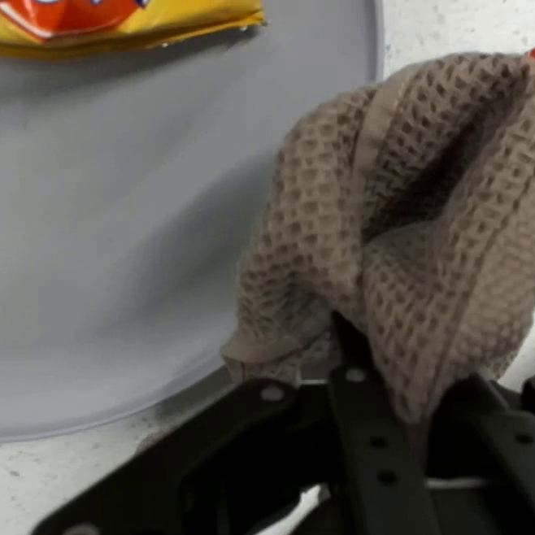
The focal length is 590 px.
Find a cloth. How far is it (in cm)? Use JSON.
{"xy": [409, 238], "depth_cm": 13.7}
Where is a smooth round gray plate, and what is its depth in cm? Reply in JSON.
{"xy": [1, 206], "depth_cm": 21.3}
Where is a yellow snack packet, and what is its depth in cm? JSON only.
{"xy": [41, 29], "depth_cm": 15.1}
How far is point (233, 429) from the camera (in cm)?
10.6
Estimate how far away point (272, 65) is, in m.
0.216
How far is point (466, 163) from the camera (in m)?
0.135
